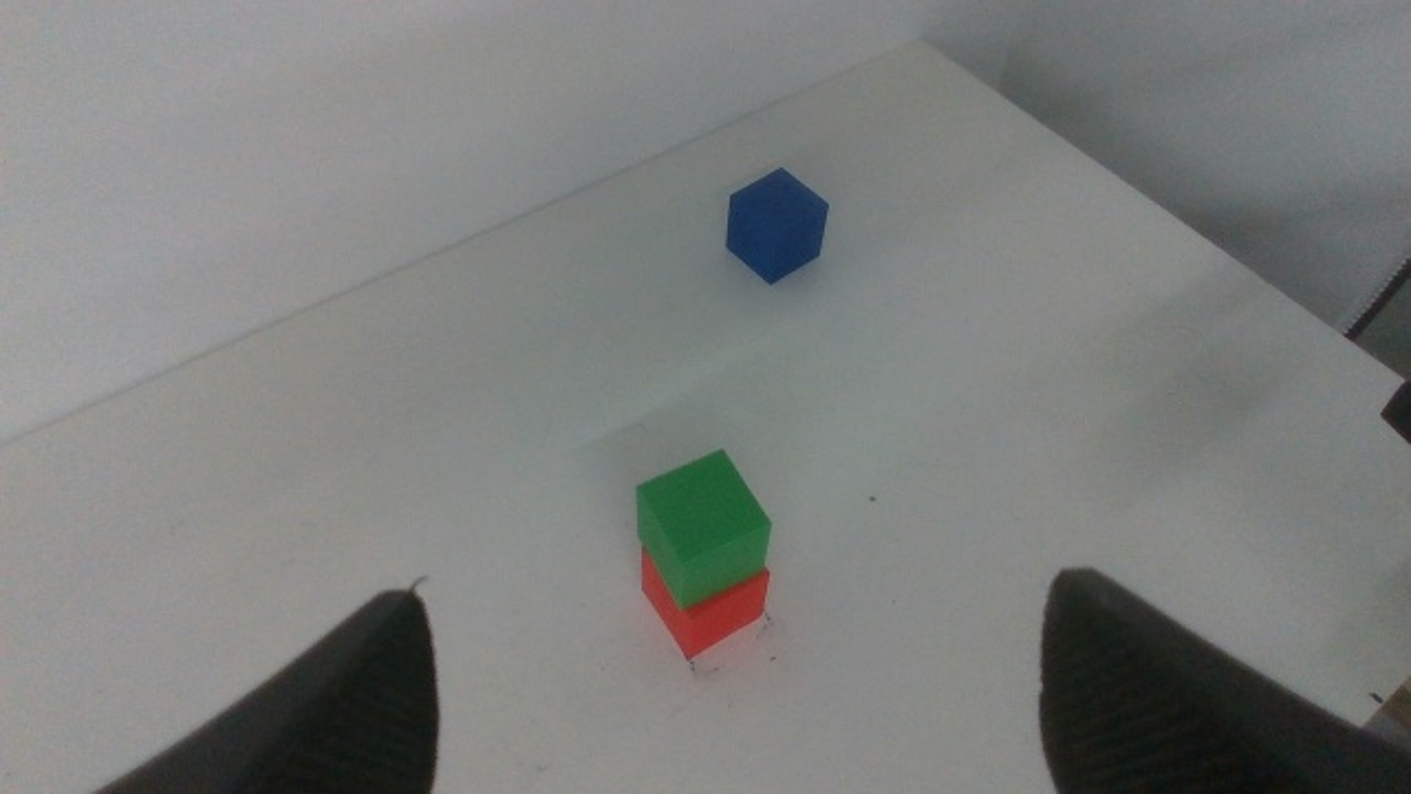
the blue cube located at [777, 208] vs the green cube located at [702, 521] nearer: the green cube
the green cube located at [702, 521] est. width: 5.9 centimeters
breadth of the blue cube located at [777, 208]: 7.5 centimeters
